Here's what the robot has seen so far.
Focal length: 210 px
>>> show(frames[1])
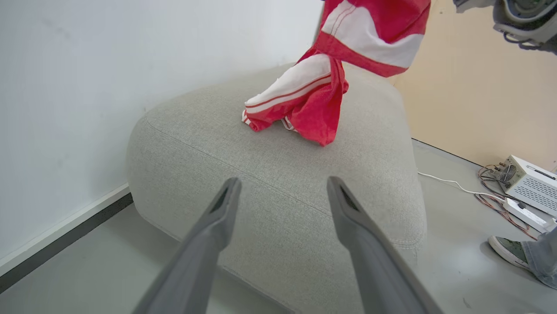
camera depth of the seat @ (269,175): 32.2 centimeters
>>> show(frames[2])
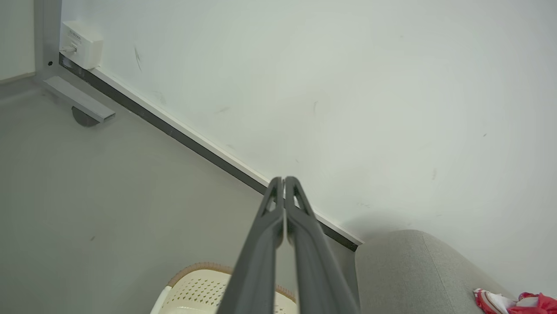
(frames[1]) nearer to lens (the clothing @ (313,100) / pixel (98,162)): The clothing @ (313,100)
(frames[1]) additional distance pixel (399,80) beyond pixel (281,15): 41.9 centimeters
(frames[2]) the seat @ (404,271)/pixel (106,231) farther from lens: The seat @ (404,271)
